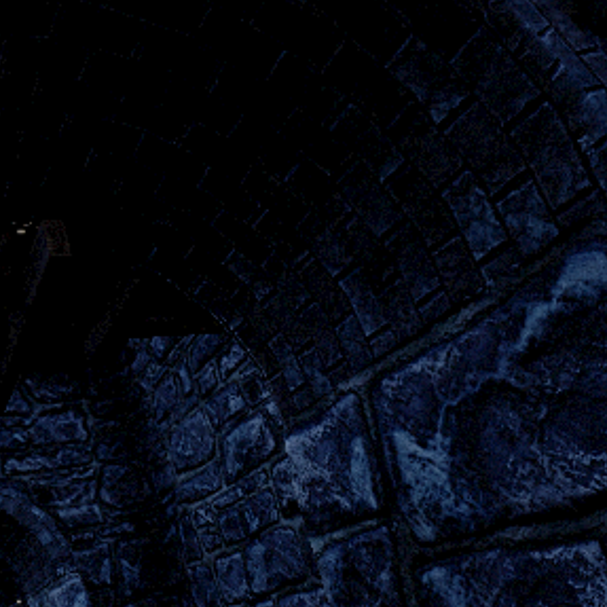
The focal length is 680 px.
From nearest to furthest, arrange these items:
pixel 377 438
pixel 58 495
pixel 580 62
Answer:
pixel 580 62 < pixel 377 438 < pixel 58 495

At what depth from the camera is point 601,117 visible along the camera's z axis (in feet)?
8.44

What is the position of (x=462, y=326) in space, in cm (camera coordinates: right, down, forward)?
(61, 13, 296)

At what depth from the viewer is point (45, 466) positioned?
28.8 ft

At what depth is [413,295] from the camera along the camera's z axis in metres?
3.15

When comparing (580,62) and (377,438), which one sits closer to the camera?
(580,62)

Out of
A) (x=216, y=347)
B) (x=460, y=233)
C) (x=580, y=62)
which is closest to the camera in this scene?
(x=580, y=62)

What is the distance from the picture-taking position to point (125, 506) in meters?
9.12

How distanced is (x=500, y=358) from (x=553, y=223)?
515 millimetres

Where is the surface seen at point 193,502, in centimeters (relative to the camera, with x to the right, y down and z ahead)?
(-140, 256, 827)

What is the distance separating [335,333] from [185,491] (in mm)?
5674

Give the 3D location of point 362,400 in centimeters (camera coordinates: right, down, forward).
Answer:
(27, 50, 342)

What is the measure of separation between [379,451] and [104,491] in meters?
6.86

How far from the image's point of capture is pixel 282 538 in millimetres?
6734

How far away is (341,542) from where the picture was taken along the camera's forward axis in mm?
3528

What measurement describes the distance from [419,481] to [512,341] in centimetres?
77

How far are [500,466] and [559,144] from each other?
1.17 meters

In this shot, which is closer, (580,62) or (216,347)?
(580,62)

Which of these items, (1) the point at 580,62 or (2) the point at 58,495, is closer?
(1) the point at 580,62

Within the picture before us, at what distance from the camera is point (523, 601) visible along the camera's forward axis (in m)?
2.69

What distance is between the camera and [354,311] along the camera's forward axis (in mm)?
3423

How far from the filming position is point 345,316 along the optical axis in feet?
11.4

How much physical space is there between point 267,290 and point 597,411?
1.77 meters
